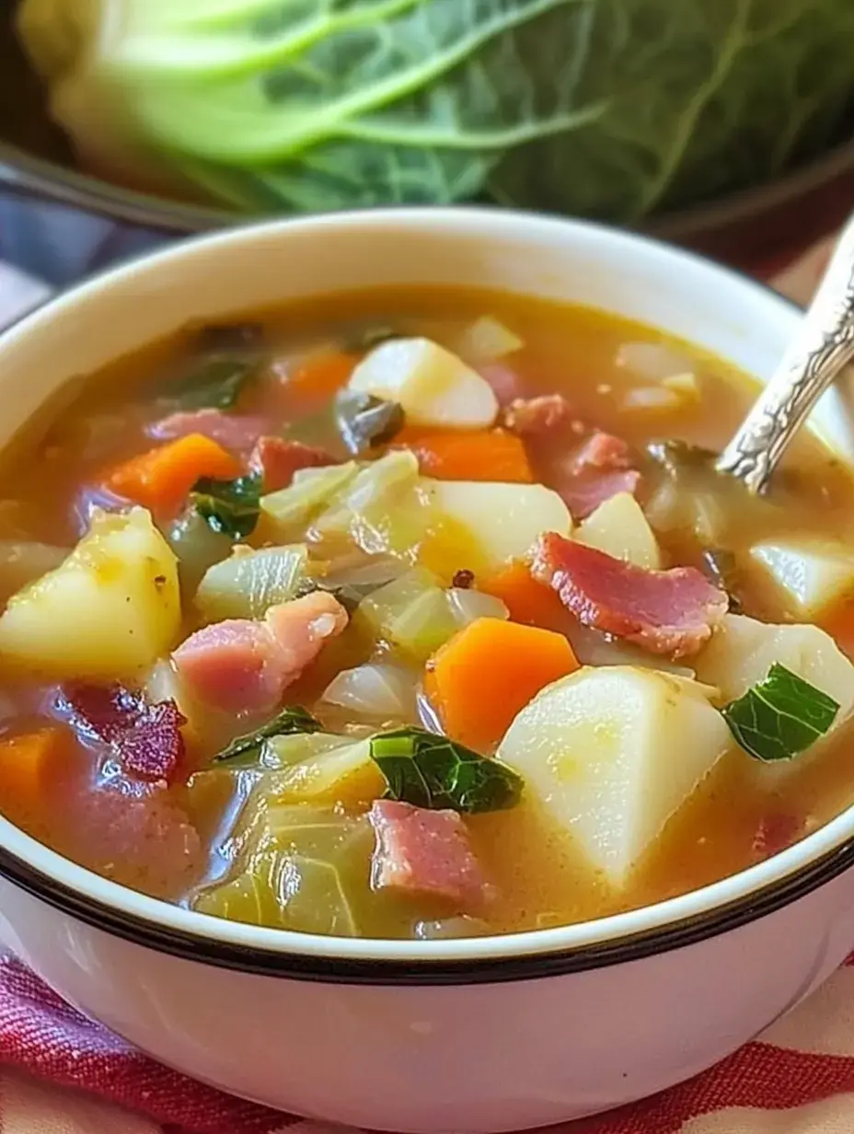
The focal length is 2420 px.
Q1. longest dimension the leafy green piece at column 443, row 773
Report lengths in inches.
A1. Looks like 0.9in.

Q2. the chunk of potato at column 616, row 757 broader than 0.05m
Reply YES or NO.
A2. NO

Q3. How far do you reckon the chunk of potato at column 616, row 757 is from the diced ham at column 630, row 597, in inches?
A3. roughly 1.6in

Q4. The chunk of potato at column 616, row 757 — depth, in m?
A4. That's 0.363m.

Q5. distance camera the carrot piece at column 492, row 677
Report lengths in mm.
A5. 382mm, roughly.

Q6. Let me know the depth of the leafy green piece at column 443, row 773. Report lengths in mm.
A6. It's roughly 363mm from the lens.

